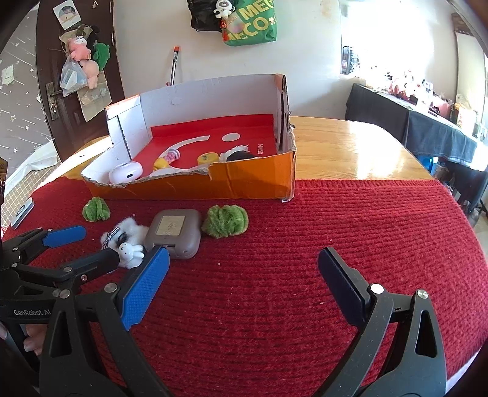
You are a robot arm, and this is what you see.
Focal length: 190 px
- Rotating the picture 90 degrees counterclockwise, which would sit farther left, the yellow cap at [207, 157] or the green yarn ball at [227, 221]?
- The yellow cap
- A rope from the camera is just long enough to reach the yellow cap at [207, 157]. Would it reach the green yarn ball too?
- Yes
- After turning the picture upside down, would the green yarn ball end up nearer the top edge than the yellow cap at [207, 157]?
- Yes
